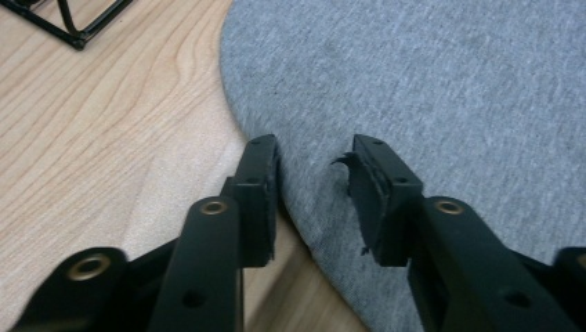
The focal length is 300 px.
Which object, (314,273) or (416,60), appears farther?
(416,60)

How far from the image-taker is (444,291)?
62 mm

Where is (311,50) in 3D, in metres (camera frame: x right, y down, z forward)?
(0.008, -0.050, 0.129)

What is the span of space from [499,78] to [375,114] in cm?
6.0

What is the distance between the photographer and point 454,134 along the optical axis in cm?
11.8

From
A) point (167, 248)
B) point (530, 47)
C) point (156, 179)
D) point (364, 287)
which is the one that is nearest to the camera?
point (167, 248)

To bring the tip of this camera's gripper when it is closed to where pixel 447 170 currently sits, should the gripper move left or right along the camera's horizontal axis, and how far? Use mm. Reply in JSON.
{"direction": "right", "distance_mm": 48}

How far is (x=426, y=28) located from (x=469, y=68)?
2.7 centimetres

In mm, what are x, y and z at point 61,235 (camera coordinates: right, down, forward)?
(-80, 24, 102)

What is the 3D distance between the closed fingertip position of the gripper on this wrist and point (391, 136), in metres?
0.032

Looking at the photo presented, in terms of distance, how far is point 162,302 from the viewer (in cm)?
4.7

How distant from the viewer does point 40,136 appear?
115 millimetres

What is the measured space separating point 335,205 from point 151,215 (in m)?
0.065

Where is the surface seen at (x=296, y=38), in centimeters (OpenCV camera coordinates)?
(0.1, -5.6, 13.1)

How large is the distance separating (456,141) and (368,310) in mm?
73

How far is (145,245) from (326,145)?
0.232ft

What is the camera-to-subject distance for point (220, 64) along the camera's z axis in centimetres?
12.8

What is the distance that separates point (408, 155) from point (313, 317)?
0.067 metres

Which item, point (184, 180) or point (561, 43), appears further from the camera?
point (561, 43)

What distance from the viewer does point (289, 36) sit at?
0.131 m

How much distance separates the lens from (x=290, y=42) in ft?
0.427

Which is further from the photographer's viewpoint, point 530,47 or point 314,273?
point 530,47

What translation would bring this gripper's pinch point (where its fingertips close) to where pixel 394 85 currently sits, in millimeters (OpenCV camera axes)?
(32, -36, 13)

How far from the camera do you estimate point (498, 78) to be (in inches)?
5.06

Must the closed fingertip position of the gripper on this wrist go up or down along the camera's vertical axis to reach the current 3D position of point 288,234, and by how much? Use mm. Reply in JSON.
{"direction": "down", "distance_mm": 21}

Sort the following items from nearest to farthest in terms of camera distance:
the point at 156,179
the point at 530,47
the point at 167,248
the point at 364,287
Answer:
the point at 167,248, the point at 364,287, the point at 156,179, the point at 530,47

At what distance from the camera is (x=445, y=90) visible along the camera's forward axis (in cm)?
12.5
